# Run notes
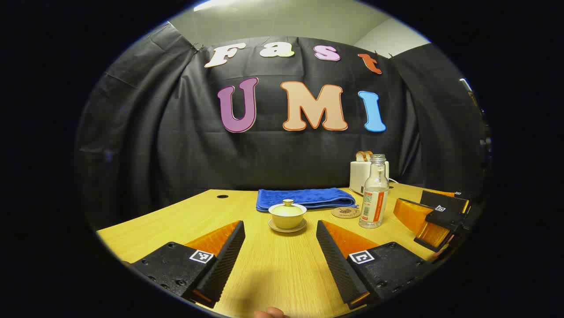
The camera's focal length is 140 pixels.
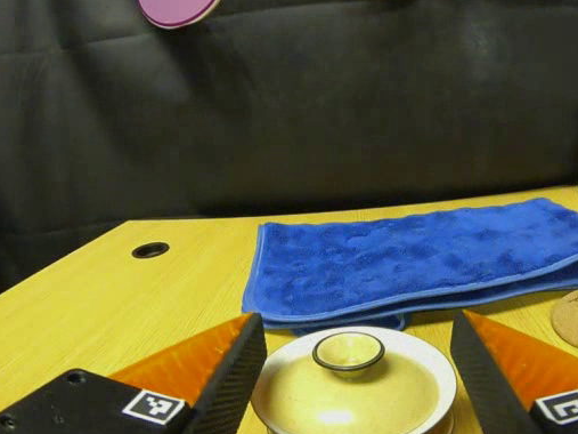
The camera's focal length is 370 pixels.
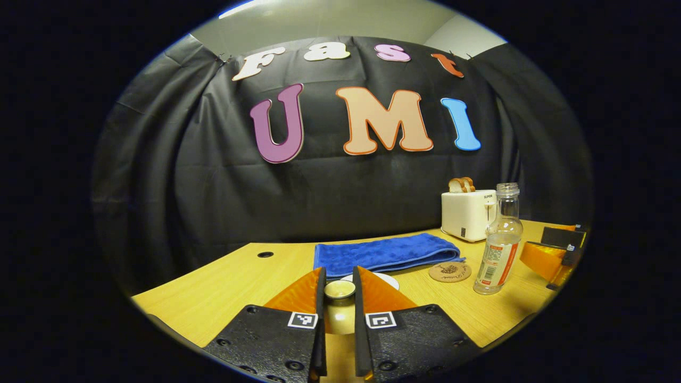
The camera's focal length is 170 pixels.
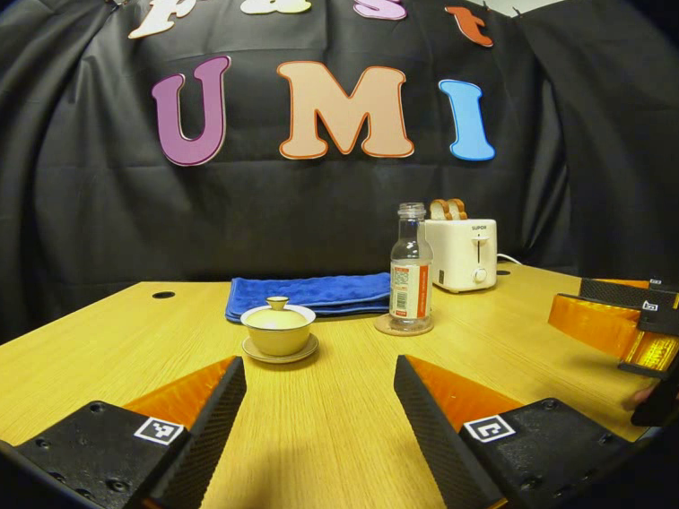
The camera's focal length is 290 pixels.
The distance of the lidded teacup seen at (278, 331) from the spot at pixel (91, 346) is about 11.3 in.
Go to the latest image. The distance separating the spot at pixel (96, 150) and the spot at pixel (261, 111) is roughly 19.4 in.
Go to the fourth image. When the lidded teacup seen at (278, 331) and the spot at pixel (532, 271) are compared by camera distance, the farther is the spot at pixel (532, 271).
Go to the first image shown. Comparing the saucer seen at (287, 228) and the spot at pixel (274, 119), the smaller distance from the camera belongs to the saucer seen at (287, 228).
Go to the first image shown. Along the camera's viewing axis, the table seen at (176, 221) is 11.1 in out.
